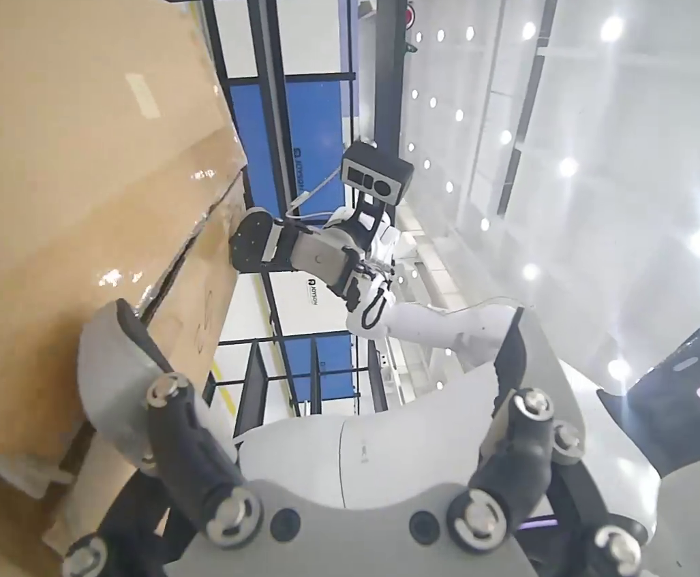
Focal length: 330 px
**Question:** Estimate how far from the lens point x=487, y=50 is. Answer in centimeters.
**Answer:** 447.0 cm

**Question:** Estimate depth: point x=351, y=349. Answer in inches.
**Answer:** 133.4 in

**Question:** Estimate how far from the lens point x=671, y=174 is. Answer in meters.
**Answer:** 2.954 m

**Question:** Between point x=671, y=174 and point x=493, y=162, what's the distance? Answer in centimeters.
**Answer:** 227.3 cm

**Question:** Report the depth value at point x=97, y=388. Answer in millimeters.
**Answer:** 81 mm

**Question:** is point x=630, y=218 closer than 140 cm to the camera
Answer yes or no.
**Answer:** No

